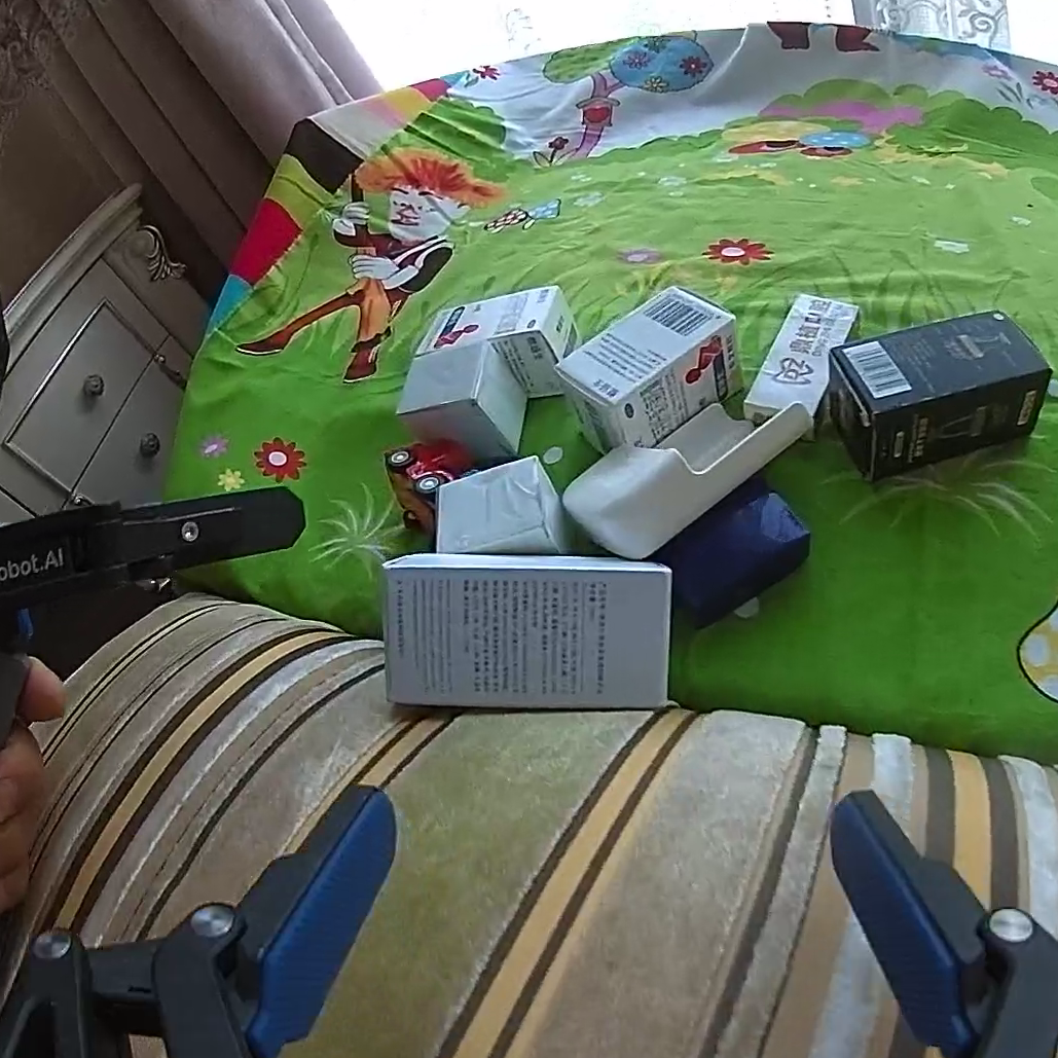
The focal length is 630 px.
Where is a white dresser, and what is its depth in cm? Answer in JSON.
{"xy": [92, 392], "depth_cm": 47.7}
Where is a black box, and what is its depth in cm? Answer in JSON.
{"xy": [940, 392], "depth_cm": 18.9}
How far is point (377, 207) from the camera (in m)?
0.40
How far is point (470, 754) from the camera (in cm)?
16.5
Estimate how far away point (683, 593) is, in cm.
20.5
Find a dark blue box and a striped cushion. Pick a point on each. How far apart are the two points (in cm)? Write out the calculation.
Dark blue box: at (739, 551), depth: about 20.1 cm
Striped cushion: at (606, 906), depth: about 12.1 cm
Difference across the image: about 9.1 cm
Depth difference = 20.1 - 12.1 = 8.0 cm
Distance = sqrt(difference across the image^2 + depth difference^2) = sqrt(9.1^2 + 8.0^2) = 12.1 cm
